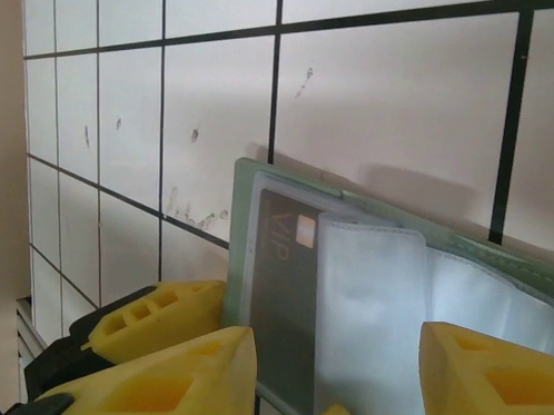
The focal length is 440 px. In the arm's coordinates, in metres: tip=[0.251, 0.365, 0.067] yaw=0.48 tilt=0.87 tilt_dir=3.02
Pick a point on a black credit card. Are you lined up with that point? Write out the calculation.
Black credit card: at (284, 295)
Where the gripper would land if lowered vertically: (450, 300)
Offset right in the image: about -0.072 m
Offset up in the image: about -0.010 m
Image right, in the arm's axes = (cos(yaw), sin(yaw)) = (cos(0.48), sin(0.48)) = (0.887, 0.462)
Image up, in the arm's axes = (-sin(yaw), cos(yaw)) = (-0.462, 0.887)
Move = offset right * image right + offset up * image up = -0.072 * (0.887, 0.462) + (-0.010) * (-0.462, 0.887) = (-0.059, -0.042) m
New position = tip + move = (0.251, 0.365) + (-0.059, -0.042) = (0.192, 0.323) m
Length of the move = sqrt((-0.059)^2 + (-0.042)^2) = 0.072 m
Lined up (within 0.02 m)? 0.072 >= 0.02, so no
